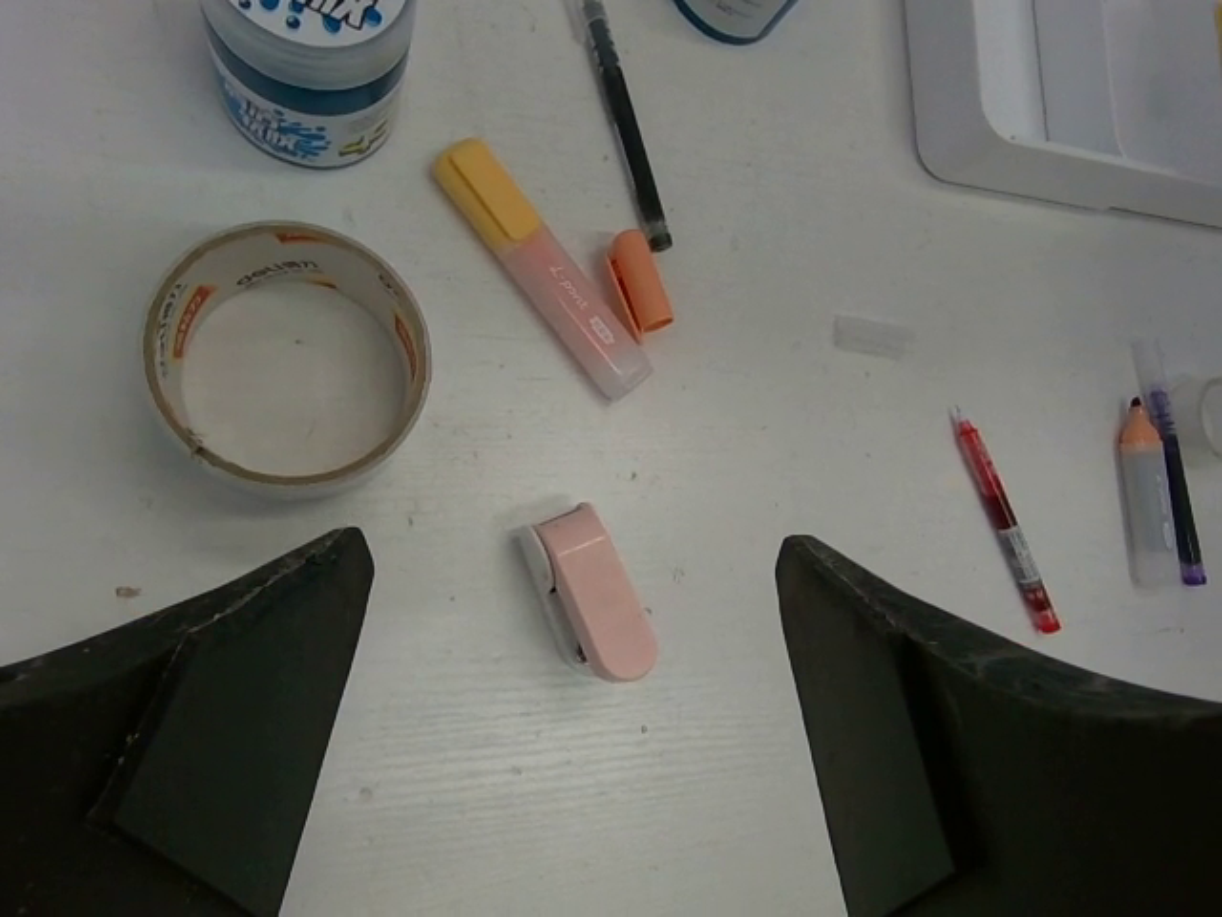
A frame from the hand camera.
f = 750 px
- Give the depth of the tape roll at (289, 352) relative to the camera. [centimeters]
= 27.0
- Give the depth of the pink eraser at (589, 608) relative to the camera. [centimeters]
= 26.0
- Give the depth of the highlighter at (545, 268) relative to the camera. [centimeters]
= 29.2
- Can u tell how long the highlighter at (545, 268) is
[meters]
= 0.116
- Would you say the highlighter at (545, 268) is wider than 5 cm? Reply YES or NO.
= NO.
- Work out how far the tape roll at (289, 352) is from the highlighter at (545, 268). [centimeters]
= 10.0
